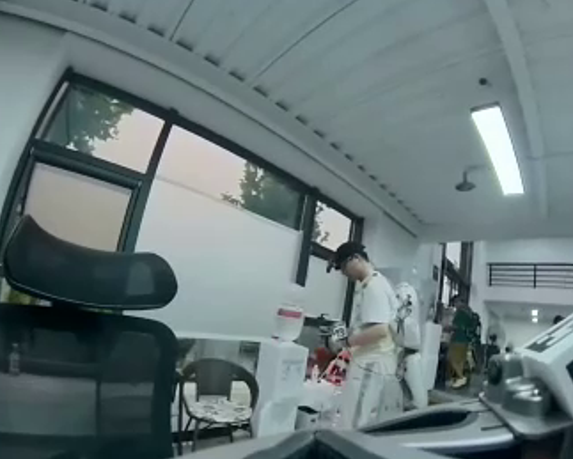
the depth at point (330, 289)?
3138 millimetres
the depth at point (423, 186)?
3052 millimetres
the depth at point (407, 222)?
3708 millimetres
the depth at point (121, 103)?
1999 millimetres
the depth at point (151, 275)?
556 millimetres
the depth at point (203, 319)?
2176 millimetres
